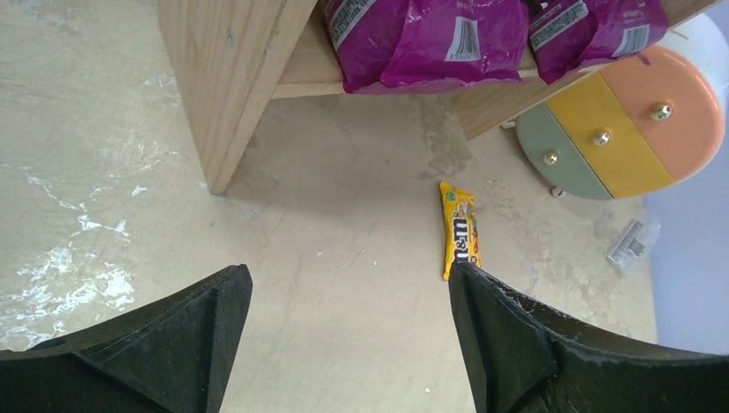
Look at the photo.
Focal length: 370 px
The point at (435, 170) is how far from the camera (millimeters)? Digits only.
528

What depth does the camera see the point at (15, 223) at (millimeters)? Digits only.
300

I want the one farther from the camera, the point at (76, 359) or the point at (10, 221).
point at (10, 221)

